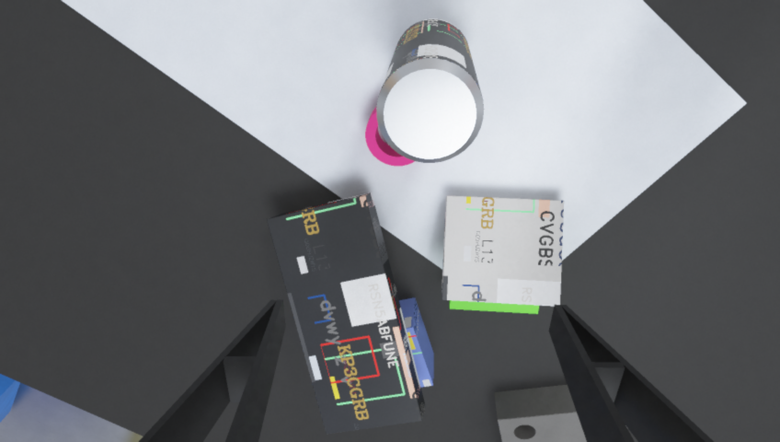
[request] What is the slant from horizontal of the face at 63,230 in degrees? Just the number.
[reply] 0
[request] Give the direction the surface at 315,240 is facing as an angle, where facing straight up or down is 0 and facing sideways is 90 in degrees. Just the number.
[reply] 20
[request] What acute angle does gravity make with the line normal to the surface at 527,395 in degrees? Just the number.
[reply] 90
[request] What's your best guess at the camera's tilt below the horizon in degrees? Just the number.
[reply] 61
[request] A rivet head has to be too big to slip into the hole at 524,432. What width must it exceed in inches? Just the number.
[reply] 0.8
